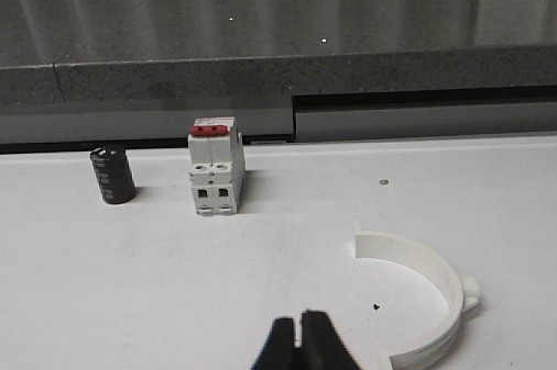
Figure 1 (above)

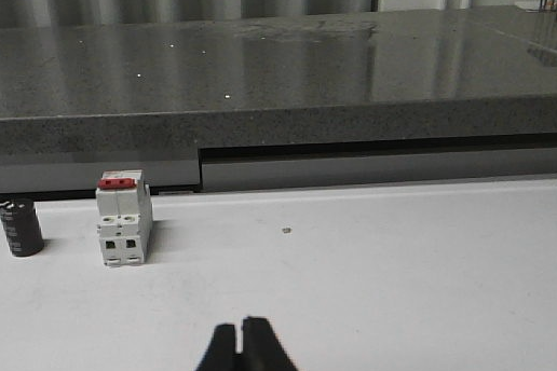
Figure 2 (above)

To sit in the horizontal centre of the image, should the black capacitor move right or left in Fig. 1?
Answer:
right
